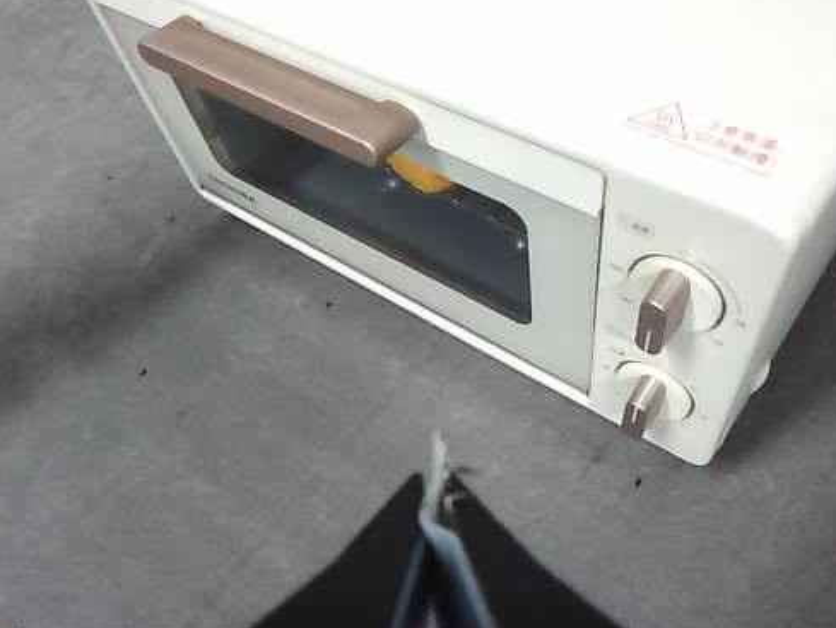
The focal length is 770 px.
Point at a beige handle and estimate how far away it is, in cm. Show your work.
Location: (277, 93)
Opposite edges: (265, 117), (288, 65)
Size in pixels = sqrt((288 - 265)^2 + (117 - 65)^2) = 57 px
Actual size: about 2.4 cm
Distance = focal length * actual size / size in pixels = 770 * 2.4 / 57 = 32.4 cm
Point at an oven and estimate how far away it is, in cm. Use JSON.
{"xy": [594, 89], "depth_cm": 26.7}
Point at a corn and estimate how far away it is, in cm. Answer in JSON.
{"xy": [423, 171], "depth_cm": 32.9}
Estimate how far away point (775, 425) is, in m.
0.410
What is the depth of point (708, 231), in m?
0.247
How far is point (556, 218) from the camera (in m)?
0.291
